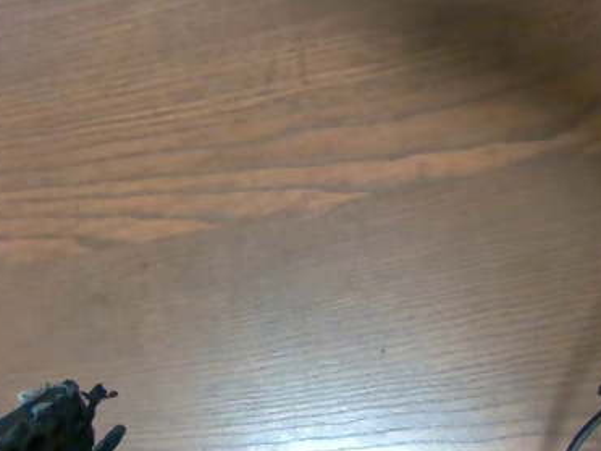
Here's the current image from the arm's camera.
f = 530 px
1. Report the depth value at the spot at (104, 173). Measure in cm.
Estimated at 37.8 centimetres.
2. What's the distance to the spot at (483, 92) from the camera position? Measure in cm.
I'd say 33.7 centimetres.
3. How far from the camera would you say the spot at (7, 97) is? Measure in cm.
That's 39.6 centimetres.
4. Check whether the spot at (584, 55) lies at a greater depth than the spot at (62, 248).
No.
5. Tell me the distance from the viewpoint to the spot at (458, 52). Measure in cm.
The camera is 34.1 centimetres from the spot at (458, 52).
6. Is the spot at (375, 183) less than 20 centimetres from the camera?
No.
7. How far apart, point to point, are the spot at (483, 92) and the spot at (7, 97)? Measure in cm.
About 34.1 centimetres.
